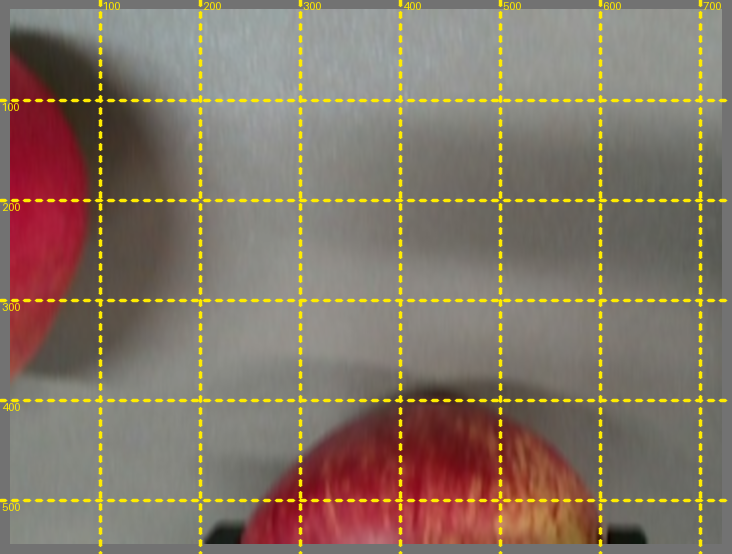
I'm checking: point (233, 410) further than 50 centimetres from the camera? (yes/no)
no

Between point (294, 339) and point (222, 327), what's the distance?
approx. 1.8 centimetres

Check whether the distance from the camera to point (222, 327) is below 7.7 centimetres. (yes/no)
no

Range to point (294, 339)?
approx. 18.6 centimetres

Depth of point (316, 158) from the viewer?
approx. 17.7 centimetres

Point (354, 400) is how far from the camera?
approx. 18.7 centimetres

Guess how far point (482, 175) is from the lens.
approx. 17.2 centimetres

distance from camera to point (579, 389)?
approx. 17.8 centimetres

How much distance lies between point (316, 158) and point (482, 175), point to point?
approx. 3.8 centimetres

